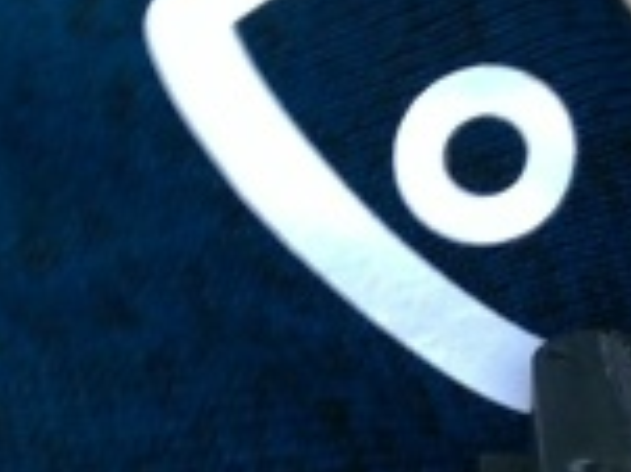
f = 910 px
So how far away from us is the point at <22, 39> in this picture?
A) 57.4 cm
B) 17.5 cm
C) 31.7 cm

B) 17.5 cm

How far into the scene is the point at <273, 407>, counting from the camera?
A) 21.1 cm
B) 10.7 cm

B) 10.7 cm

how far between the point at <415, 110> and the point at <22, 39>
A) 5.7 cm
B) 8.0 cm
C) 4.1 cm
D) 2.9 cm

B) 8.0 cm

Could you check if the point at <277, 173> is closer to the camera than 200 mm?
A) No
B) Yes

B) Yes

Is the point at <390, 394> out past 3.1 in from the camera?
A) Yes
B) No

A) Yes

